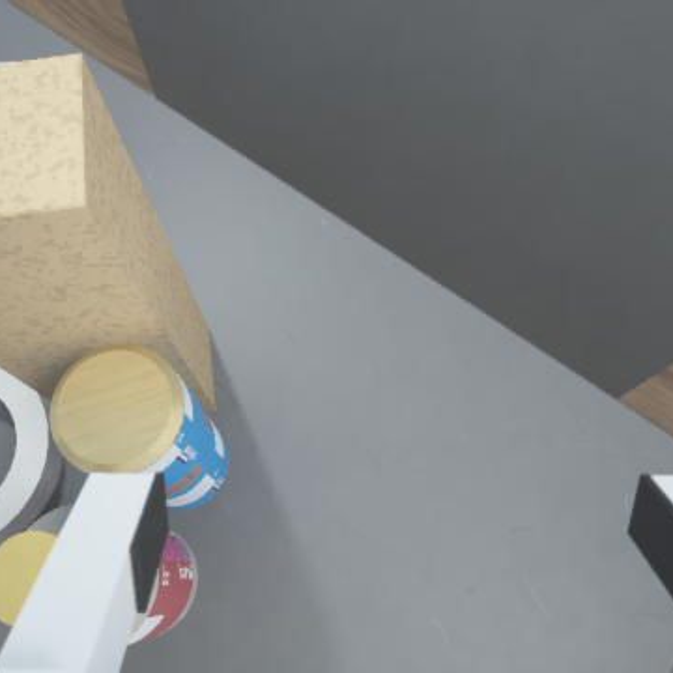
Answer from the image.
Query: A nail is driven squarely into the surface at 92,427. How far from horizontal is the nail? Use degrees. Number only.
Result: 90
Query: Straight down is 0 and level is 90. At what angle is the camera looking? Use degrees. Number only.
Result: 20
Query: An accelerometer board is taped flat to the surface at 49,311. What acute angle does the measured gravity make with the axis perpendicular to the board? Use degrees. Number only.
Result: 90
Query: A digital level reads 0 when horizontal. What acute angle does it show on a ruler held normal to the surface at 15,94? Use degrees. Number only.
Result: 90
